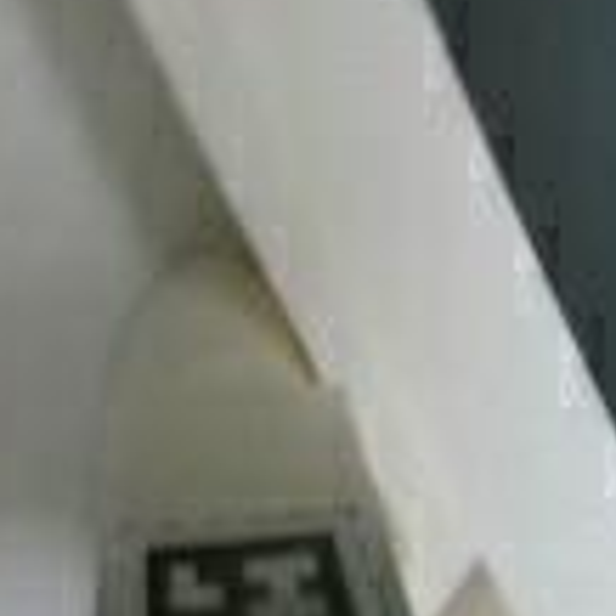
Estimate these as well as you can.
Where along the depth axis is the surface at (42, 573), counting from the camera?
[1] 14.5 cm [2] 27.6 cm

1

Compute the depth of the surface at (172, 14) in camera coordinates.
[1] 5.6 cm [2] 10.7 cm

2

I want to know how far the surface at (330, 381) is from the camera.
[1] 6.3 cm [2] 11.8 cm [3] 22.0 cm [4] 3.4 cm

2

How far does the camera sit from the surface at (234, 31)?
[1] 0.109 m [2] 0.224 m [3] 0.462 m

1

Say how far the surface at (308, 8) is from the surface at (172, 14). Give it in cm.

1.6 cm

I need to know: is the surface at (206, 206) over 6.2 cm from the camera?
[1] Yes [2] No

1

